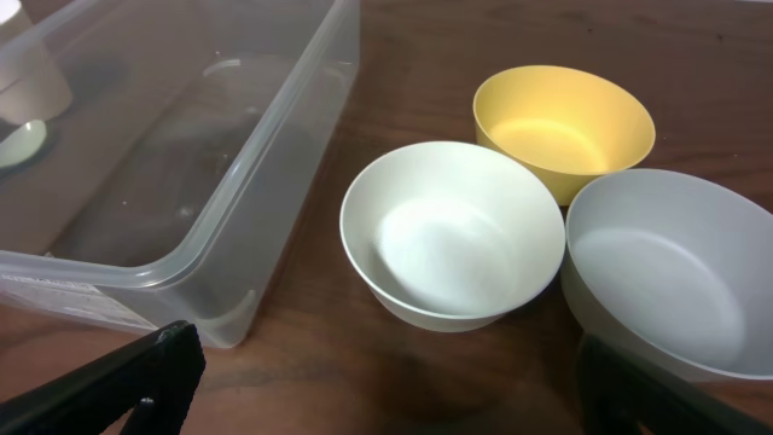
The arm's lateral step to align the jaws with the bowl located at (x=452, y=222) is 45 mm to the right.
With the gripper as reference, the container located at (x=151, y=203) sits to the left.
Counting only the direction the gripper points, the bowl located at (x=452, y=222) is ahead of the jaw tips by 164 mm.
